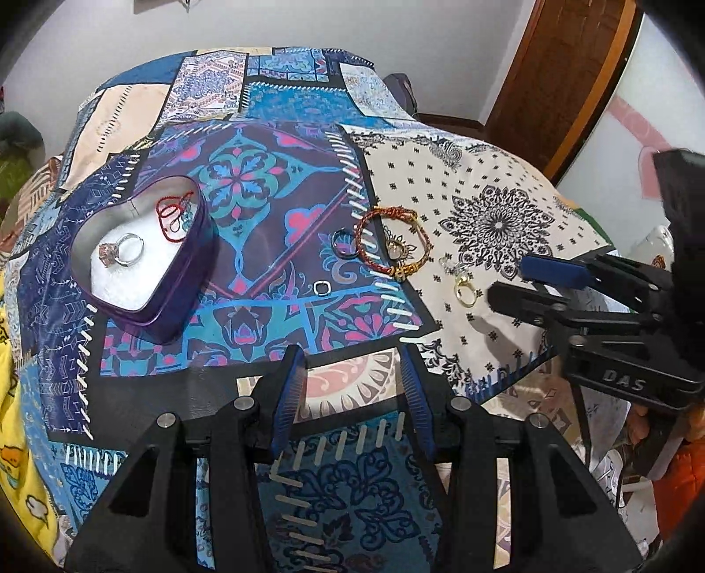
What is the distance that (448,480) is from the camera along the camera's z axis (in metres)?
0.098

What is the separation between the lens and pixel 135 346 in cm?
10.7

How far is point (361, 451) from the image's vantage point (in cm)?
10.6

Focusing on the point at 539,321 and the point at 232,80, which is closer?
the point at 539,321

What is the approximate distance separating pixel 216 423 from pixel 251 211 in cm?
13.9

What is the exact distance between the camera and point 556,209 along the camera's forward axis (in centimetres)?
20.1

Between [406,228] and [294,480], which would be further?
[406,228]

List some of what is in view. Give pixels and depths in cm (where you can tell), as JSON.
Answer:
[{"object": "heart-shaped tin", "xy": [146, 260], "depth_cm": 11.2}, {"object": "stone ring", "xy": [121, 251]}]

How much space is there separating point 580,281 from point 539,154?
1.780 meters

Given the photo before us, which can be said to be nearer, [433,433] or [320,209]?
[433,433]

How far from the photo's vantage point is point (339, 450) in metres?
0.105

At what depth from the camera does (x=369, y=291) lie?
0.532 feet

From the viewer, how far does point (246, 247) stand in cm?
15.7

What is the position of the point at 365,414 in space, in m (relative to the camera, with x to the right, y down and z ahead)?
(0.005, 0.061, 0.117)

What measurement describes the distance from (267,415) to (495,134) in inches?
86.06

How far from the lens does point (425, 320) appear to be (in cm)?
15.2

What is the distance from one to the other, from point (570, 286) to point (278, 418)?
18.3 cm

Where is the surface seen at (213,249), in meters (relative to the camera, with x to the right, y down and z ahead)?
(-0.085, -0.021, 0.149)
